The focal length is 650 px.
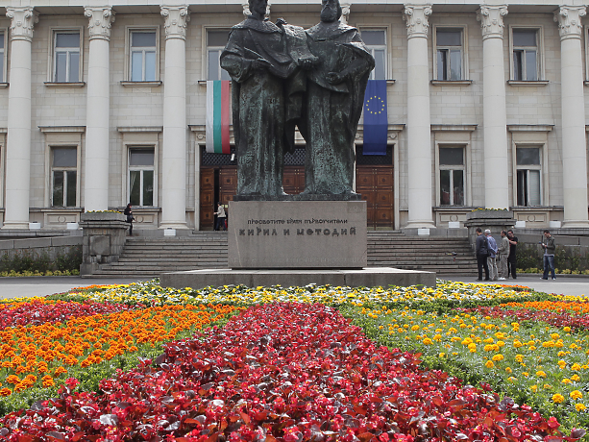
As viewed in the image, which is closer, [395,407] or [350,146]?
[395,407]

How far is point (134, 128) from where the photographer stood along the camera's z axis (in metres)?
32.7

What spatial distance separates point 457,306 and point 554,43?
93.1ft

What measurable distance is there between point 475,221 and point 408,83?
9.22 m

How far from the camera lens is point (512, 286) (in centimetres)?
1285

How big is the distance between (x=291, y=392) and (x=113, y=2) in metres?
31.4

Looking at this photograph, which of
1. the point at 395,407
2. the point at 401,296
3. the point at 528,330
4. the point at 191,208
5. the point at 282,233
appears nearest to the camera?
the point at 395,407

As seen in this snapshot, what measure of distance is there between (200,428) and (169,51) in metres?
30.7

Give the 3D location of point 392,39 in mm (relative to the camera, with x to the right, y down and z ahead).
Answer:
(5025, -9289, 32896)

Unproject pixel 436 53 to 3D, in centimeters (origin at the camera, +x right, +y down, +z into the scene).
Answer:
(735, -866, 3315)

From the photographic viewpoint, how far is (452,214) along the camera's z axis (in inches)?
1276

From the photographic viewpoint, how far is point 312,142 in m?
11.6

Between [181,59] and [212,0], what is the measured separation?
3.24 metres

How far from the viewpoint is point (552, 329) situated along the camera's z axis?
21.2 feet

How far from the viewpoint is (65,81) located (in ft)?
108

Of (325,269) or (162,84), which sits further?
(162,84)

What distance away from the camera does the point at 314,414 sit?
320cm

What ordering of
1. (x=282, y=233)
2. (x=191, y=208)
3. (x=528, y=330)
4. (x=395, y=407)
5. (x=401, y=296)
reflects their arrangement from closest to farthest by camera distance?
(x=395, y=407), (x=528, y=330), (x=401, y=296), (x=282, y=233), (x=191, y=208)

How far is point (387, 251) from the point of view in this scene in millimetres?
25831

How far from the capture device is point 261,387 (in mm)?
3749

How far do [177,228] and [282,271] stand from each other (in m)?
20.7

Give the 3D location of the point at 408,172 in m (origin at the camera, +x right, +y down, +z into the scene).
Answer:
(5.69, -2.42, 32.05)

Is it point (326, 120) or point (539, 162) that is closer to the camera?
point (326, 120)
